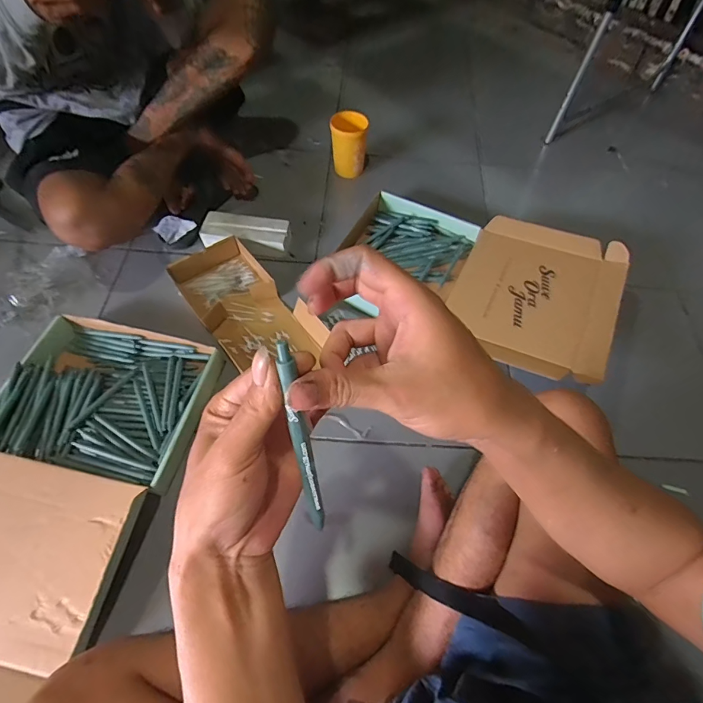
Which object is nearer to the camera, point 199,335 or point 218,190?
point 199,335

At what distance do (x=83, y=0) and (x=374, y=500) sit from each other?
3.442 feet

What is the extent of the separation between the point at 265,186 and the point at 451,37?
2.911 ft

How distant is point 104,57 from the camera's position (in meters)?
0.890

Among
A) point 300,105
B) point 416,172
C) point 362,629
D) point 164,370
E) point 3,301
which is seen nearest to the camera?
point 362,629

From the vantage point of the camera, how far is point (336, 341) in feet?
0.912

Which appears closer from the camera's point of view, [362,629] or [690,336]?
[362,629]

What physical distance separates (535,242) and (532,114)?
62.8 centimetres

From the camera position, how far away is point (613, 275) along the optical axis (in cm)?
80.1

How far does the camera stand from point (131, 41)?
0.897 meters

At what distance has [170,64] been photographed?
90.8 centimetres

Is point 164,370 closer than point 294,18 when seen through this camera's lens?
Yes

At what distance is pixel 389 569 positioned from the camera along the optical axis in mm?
596

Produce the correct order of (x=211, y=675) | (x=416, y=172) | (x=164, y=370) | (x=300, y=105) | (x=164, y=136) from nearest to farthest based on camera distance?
(x=211, y=675) → (x=164, y=370) → (x=164, y=136) → (x=416, y=172) → (x=300, y=105)

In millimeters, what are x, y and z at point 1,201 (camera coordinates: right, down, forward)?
(-790, -337, 999)

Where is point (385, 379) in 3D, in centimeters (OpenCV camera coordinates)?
(1.9, 1.6, 22.3)

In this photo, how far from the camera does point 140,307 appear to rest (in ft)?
2.691

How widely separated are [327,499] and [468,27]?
147.5 cm

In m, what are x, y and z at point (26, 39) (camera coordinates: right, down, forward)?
(-0.495, -0.477, 0.686)

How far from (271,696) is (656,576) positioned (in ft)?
0.942

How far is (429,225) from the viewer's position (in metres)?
0.967

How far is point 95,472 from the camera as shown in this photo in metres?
0.642

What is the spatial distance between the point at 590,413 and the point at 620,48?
1.448m
